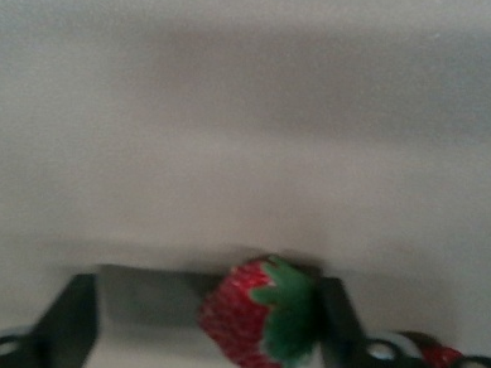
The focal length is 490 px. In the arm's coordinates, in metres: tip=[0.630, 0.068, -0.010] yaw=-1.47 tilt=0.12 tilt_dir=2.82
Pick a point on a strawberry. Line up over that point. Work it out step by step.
Strawberry: pixel (260, 313)
Going straight down, the gripper lands at: (210, 296)
Error right in the image ≈ 0.016 m
Error up in the image ≈ 0.011 m (as if seen from straight overhead; perspective puts the point's pixel below the landing spot)
Image right, in the arm's axes = (cos(yaw), sin(yaw)) = (cos(-1.47), sin(-1.47)) = (0.101, -0.995)
Image up, in the arm's axes = (-sin(yaw), cos(yaw)) = (0.995, 0.101)
Move = error right × image right + error up × image up = 0.016 × (0.101, -0.995) + 0.011 × (0.995, 0.101) = (0.013, -0.015) m
Target = tip + move = (0.630, 0.068) + (0.013, -0.015) = (0.643, 0.053) m
Distance to move = √(0.013² + (-0.015)²) = 0.01985 m
Lined up before moving (within 0.02 m)? 0.01985 < 0.02, so yes
